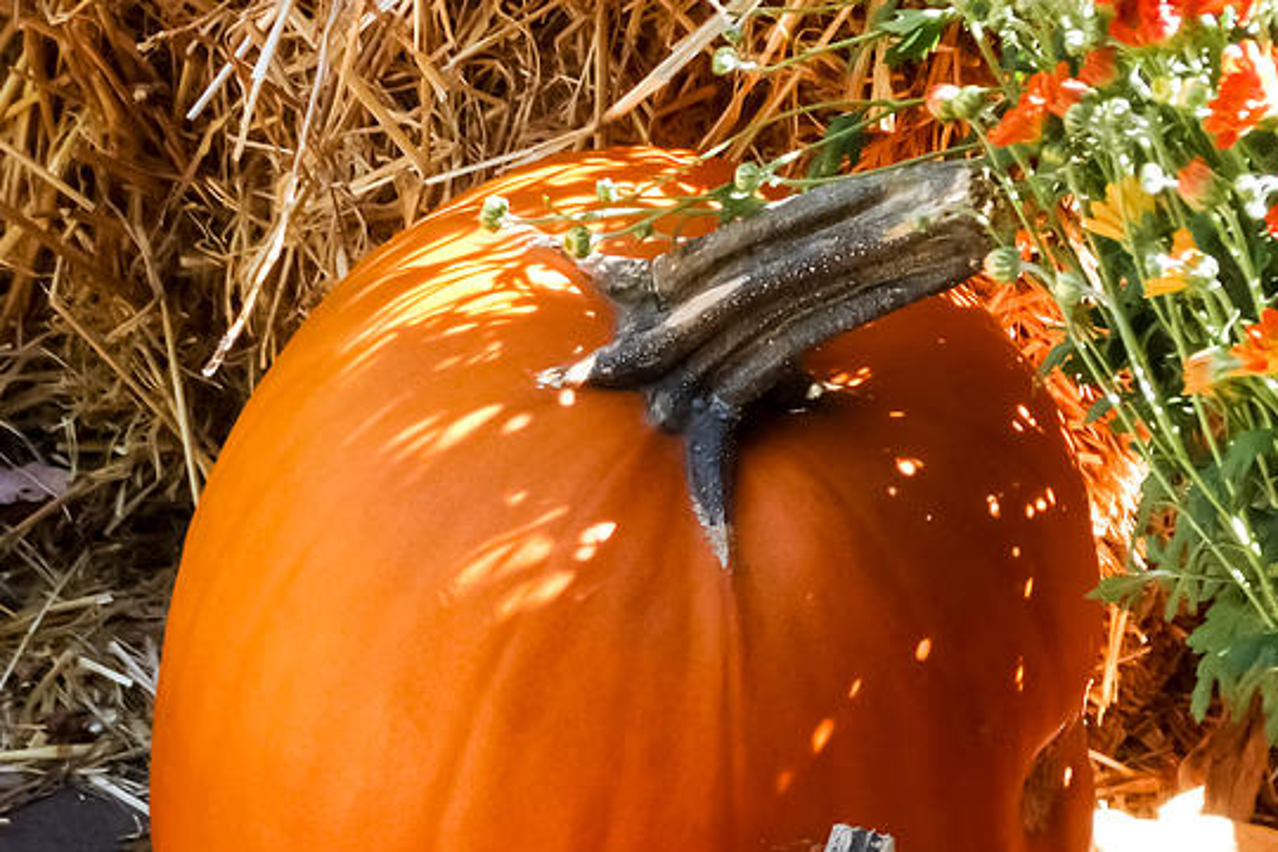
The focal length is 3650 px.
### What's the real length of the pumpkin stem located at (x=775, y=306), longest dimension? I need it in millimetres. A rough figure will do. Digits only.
150

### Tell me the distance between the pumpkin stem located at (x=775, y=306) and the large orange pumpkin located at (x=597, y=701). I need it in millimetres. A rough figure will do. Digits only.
137

